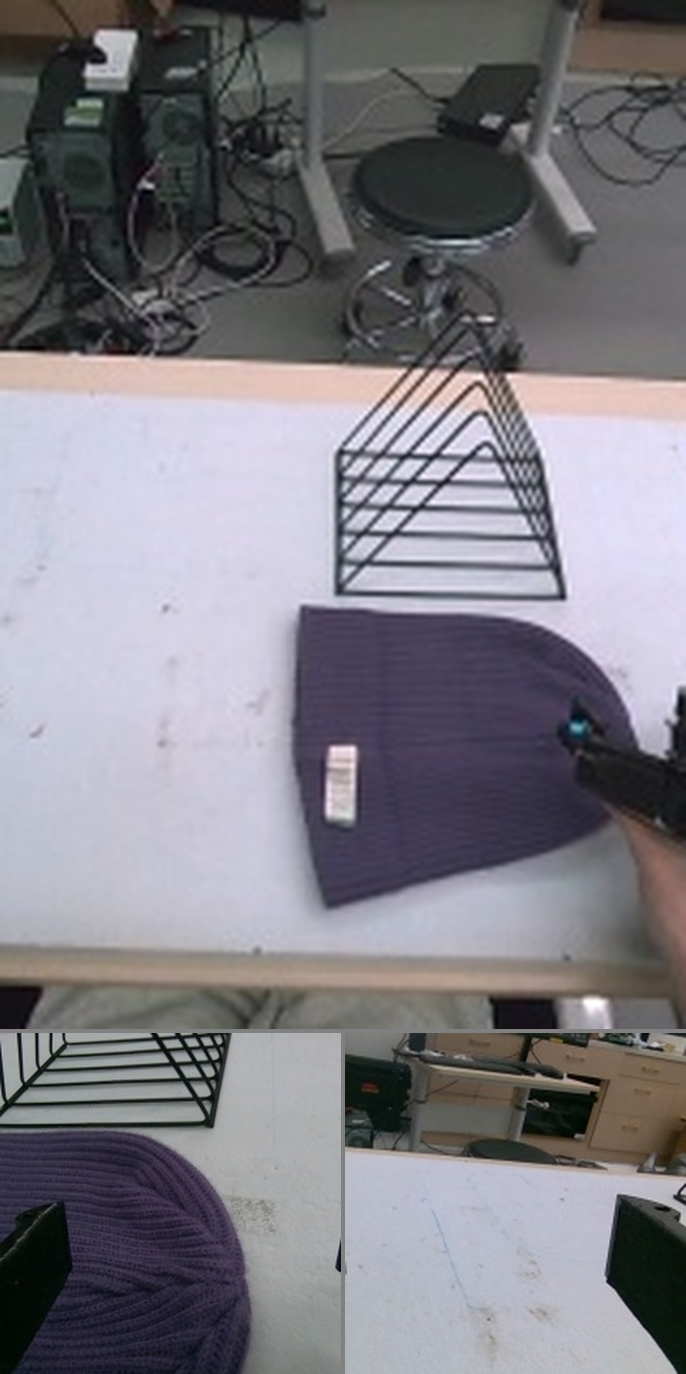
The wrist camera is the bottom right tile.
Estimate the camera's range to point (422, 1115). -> I'd say 1.869 m.
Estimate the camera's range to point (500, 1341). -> I'd say 0.207 m.
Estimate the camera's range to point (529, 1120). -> I'd say 2.953 m.
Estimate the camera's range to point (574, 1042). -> I'd say 2.032 m.
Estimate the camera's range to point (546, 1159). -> I'd say 1.404 m.
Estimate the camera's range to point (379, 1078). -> I'd say 2.613 m.
